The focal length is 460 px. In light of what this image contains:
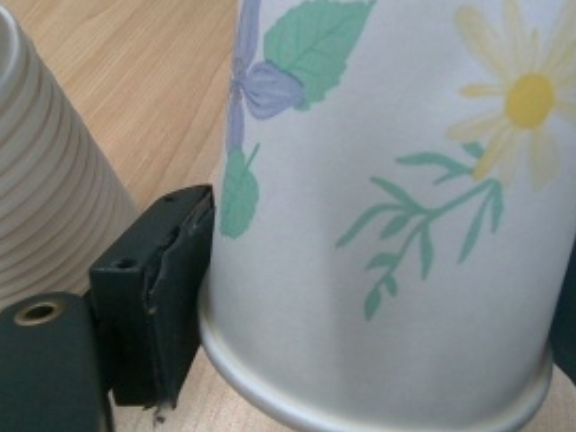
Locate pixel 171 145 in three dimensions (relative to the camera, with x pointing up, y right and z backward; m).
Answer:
(0.035, -0.057, -0.238)

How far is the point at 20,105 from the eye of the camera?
12.0 cm

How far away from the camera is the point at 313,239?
66mm

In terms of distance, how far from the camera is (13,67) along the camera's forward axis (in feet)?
0.388

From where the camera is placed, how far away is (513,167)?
2.30 inches

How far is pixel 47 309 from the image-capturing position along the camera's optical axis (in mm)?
75

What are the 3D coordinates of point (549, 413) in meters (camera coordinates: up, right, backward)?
(-0.070, 0.092, -0.151)

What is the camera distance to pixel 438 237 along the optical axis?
0.201ft

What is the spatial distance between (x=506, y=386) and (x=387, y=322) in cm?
2.5

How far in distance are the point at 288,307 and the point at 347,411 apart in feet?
0.062

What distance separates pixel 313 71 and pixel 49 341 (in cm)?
5.1

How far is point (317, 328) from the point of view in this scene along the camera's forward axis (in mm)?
69

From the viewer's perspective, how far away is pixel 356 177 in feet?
0.201

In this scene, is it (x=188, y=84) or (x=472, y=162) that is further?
(x=188, y=84)

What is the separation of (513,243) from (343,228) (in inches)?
0.96

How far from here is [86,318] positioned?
0.072 metres

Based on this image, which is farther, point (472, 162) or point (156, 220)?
point (156, 220)

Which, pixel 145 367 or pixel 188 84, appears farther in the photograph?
pixel 188 84

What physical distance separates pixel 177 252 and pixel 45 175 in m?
0.069

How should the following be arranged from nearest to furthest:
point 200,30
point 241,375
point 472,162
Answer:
point 472,162, point 241,375, point 200,30

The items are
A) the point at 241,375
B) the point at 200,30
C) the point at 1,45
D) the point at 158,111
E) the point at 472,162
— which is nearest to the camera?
the point at 472,162

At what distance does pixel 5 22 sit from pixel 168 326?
9.4 cm

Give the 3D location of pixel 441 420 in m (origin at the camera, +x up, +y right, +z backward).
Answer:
(-0.032, 0.024, -0.069)
